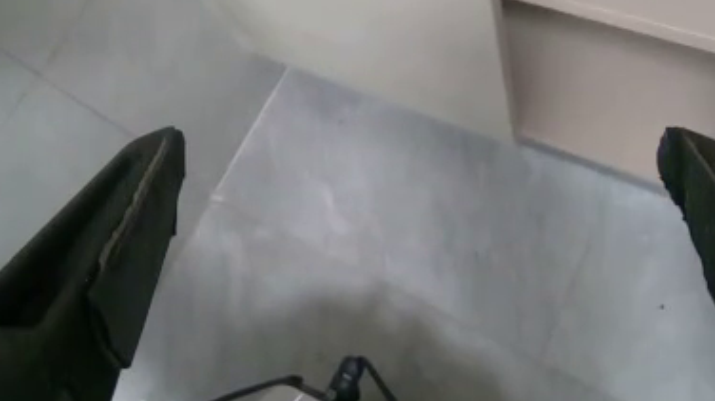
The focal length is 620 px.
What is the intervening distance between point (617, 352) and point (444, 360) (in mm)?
225

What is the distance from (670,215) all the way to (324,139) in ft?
1.73

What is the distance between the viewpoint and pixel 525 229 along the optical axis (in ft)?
2.86

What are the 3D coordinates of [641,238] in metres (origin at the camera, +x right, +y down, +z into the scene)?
(0.382, 0.051, 0.820)

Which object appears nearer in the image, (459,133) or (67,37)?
(67,37)

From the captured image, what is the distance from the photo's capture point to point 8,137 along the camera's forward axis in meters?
0.69

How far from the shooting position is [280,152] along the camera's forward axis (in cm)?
103.4

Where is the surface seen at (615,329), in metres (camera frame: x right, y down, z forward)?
(0.334, 0.167, 0.800)

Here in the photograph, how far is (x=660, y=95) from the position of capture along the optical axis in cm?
75.2

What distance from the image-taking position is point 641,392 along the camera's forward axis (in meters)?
0.77

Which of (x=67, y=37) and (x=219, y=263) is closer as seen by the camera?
(x=67, y=37)

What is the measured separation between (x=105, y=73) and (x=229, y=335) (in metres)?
0.45

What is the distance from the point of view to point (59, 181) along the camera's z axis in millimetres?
781

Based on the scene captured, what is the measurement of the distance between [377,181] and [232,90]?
0.857ft

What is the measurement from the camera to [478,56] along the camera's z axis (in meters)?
0.59

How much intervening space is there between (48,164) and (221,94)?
0.27m

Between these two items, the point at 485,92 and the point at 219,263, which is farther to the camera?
the point at 219,263

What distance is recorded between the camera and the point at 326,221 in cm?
97.7

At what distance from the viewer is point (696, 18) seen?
483mm

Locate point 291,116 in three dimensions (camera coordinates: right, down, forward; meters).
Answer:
(-0.108, -0.142, 1.045)
